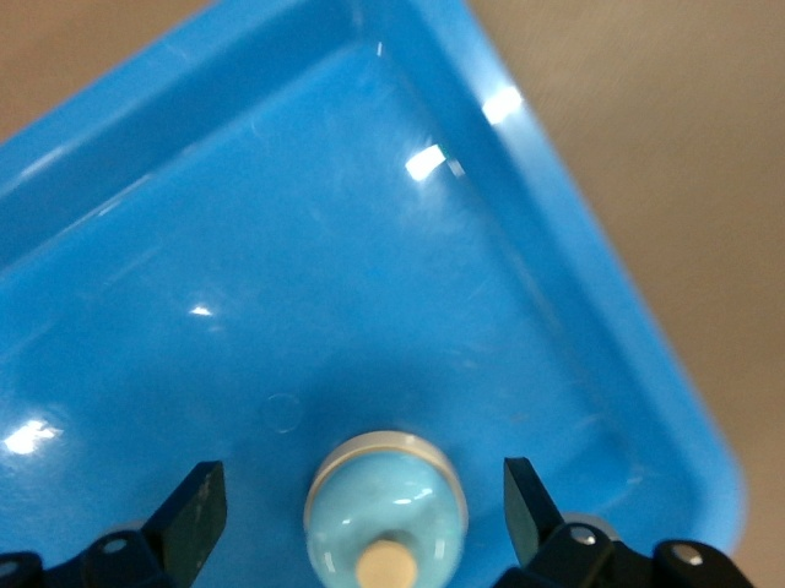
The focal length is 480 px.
1. How much space is there between your fingertips and the blue bell?
0.9 inches.
